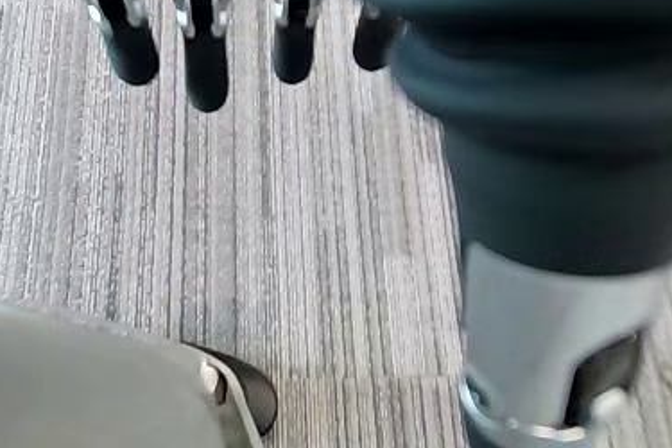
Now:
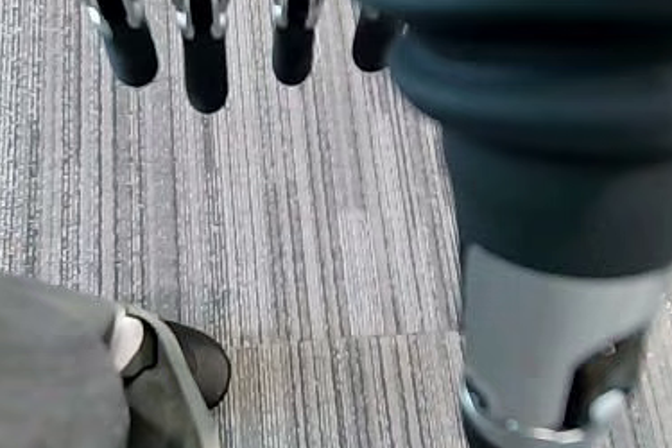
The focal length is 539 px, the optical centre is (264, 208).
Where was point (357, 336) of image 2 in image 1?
[399, 375]
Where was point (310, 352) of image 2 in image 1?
[354, 388]
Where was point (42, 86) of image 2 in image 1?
[126, 143]
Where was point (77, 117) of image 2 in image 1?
[154, 170]
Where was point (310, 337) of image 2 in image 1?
[354, 374]
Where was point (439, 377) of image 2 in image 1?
hidden
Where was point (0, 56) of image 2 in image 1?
[93, 118]
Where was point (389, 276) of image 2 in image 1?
[432, 320]
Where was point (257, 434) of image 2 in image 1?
out of view
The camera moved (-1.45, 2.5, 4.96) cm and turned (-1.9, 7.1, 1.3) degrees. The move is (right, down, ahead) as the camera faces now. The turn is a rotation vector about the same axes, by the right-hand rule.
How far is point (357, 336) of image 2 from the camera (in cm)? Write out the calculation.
Match in image 1: (399, 375)
Lens distortion: small
Without the rotation = (399, 375) rotated by (1.9, -7.1, -1.3) degrees = (332, 350)
Parallax in x = 332 − 357 = -25 px
Pixels from centre = 332 − 264 = 68 px
Depth = (focal length × move right − pixels from centre × move ahead) ÷ parallax = (539 × (-1.45) − 68 × 4.96) ÷ (-25) = (-781.55 − 337.28) ÷ (-25) = -1118.83 ÷ (-25) = 44.8 cm
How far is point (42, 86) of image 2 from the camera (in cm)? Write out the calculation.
Match in image 1: (126, 143)
Lens distortion: small
Without the rotation = (126, 143) rotated by (1.9, -7.1, -1.3) degrees = (50, 126)
Parallax in y = 126 − 86 = 40 px
Pixels from centre = 126 − 208 = -82 px
Depth = (focal length × move down − pixels from centre × move ahead) ÷ parallax = (539 × 2.5 − (-82) × 4.96) ÷ 40 = (1347.5 − (-406.72)) ÷ 40 = 1754.22 ÷ 40 = 43.9 cm
